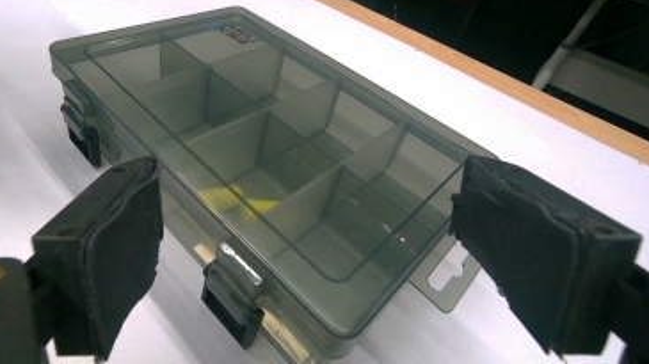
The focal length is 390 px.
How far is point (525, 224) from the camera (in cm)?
7.5
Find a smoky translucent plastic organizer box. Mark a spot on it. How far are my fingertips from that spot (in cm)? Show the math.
Where the fingertips would meet: pixel (305, 173), depth ≈ 11.2 cm
Smoky translucent plastic organizer box: pixel (255, 183), depth ≈ 21.0 cm
Ahead = object depth - fingertip depth = 21.0 - 11.2 = 9.8 cm
Right of the fingertips ≈ -1.9 cm
Down from the fingertips ≈ 1.1 cm
Total distance = sqrt(ahead^2 + right^2 + down^2) = sqrt(9.8^2 + (-1.9)^2 + 1.1^2) = 10.0 cm
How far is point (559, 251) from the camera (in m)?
0.07
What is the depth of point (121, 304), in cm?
7.1
